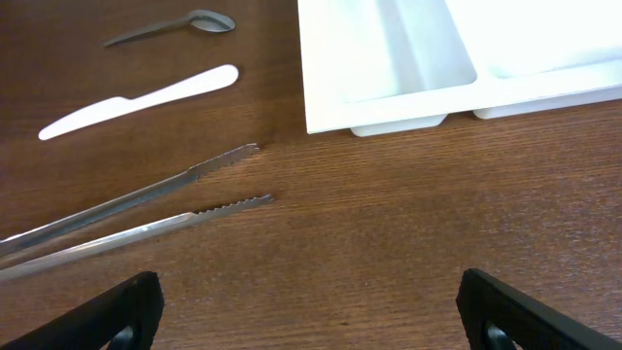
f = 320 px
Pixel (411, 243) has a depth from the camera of 17.4cm.
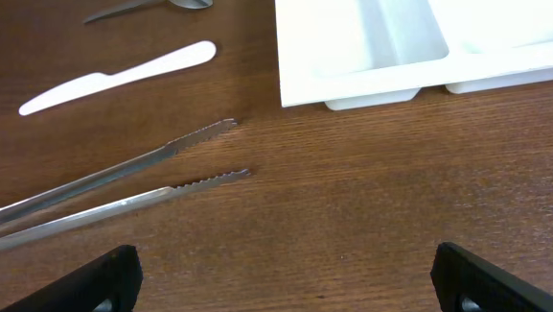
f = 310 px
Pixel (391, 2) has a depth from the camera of 24.1cm.
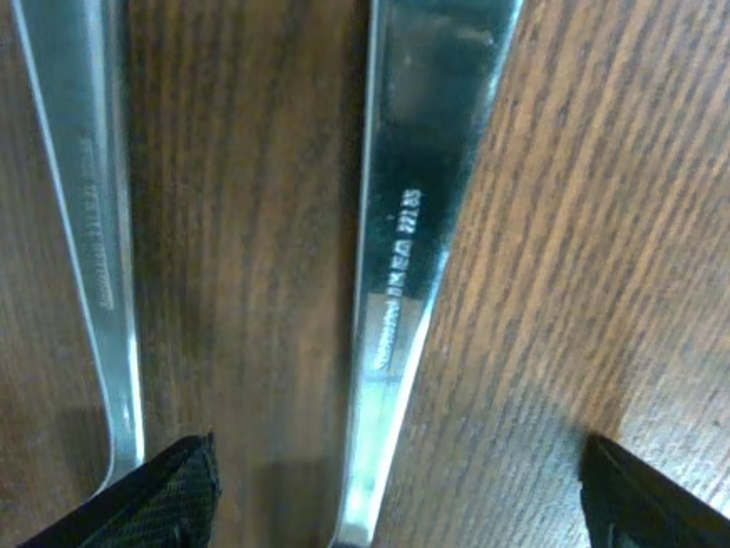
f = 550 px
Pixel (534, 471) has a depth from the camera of 9.8cm.
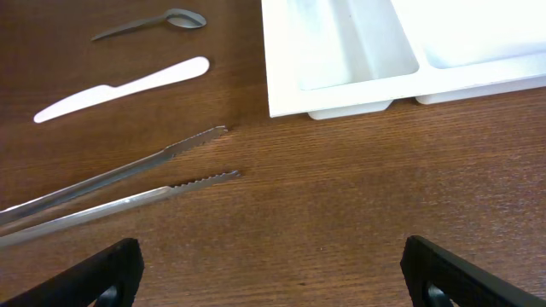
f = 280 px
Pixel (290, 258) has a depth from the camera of 16.9cm.
